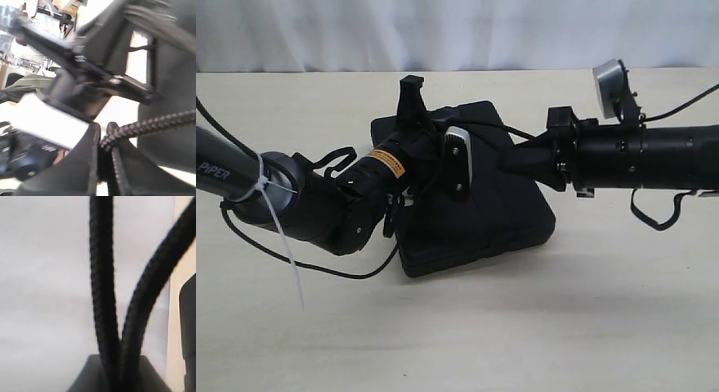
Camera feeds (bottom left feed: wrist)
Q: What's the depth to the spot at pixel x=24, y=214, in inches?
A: 19.6 inches
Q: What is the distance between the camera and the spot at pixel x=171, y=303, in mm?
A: 494 millimeters
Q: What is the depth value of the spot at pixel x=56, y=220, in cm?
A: 50.4 centimeters
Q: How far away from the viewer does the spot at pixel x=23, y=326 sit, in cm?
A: 46.4 centimeters
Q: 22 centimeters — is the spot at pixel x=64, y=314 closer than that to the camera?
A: no
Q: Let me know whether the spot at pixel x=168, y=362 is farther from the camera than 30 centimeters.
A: yes
